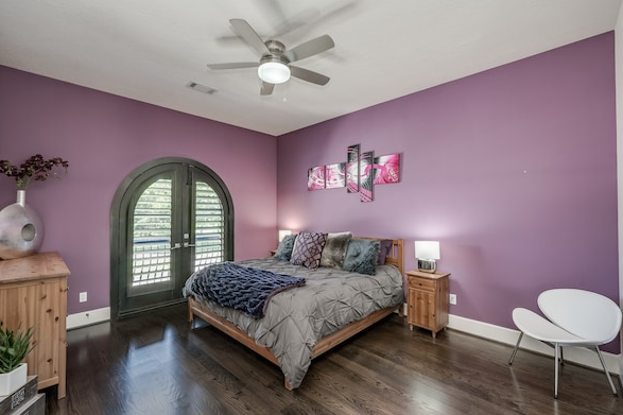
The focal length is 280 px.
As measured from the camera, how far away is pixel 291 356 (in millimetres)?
2180

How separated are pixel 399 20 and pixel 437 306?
286 centimetres

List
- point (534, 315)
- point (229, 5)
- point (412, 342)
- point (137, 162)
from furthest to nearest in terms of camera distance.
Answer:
point (137, 162)
point (412, 342)
point (534, 315)
point (229, 5)

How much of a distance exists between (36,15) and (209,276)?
2720 millimetres

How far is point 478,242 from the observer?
3.20m

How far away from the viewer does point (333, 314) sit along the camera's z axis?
104 inches

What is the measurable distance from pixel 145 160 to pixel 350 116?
3.16 meters

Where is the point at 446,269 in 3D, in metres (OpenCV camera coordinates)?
(1.65, 0.76, 3.42)

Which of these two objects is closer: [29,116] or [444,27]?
[444,27]

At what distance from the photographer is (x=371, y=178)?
13.7 feet

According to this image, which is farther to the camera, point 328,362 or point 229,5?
point 328,362

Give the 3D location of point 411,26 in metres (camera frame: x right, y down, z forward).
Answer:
(0.85, -1.54, 2.38)

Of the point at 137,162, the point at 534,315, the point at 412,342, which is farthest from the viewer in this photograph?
the point at 137,162

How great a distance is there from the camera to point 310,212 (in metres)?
5.07

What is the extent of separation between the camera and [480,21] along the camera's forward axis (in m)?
2.35

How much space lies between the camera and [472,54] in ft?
9.31

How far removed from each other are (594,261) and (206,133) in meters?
5.13

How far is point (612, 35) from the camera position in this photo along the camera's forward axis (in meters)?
2.48

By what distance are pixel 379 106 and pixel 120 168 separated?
375cm

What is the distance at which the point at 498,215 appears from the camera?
121 inches

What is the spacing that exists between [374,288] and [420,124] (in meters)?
2.20

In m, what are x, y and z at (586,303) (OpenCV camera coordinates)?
(2.29, 0.80, 2.33)
